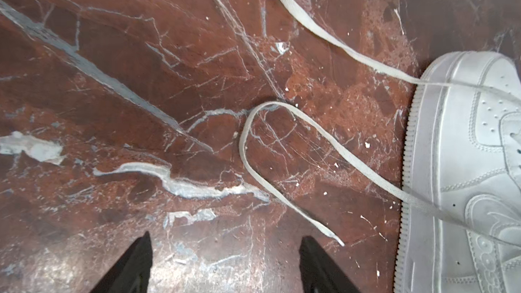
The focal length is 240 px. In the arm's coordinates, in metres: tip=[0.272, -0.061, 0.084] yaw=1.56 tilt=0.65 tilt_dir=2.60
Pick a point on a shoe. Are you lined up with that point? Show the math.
Shoe: at (481, 271)
Going straight down, the gripper lands at: (181, 201)
Error right in the picture ≈ 0.219 m
Error up in the picture ≈ -0.055 m
Picture right, in the arm's axes = (cos(yaw), sin(yaw)) = (cos(1.56), sin(1.56)) = (0.011, 1.000)
Picture up, in the arm's axes = (-sin(yaw), cos(yaw)) = (-1.000, 0.011)
Move = error right × picture right + error up × picture up = 0.219 × (0.011, 1.000) + (-0.055) × (-1.000, 0.011) = (0.057, 0.218) m
New position = tip + move = (0.272, -0.061) + (0.057, 0.218) = (0.329, 0.157) m
Distance to move = √(0.057² + 0.218²) = 0.225 m
Lined up (within 0.02 m)? 0.225 ≥ 0.02, so no
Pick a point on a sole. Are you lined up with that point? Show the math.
Sole: at (417, 267)
Going straight down, the gripper lands at: (181, 201)
Error right in the picture ≈ 0.214 m
Error up in the picture ≈ -0.070 m
Picture right, in the arm's axes = (cos(yaw), sin(yaw)) = (cos(1.56), sin(1.56)) = (0.011, 1.000)
Picture up, in the arm's axes = (-sin(yaw), cos(yaw)) = (-1.000, 0.011)
Move = error right × picture right + error up × picture up = 0.214 × (0.011, 1.000) + (-0.070) × (-1.000, 0.011) = (0.072, 0.213) m
New position = tip + move = (0.272, -0.061) + (0.072, 0.213) = (0.344, 0.152) m
Distance to move = √(0.072² + 0.213²) = 0.225 m
Lined up (within 0.02 m)? 0.225 ≥ 0.02, so no
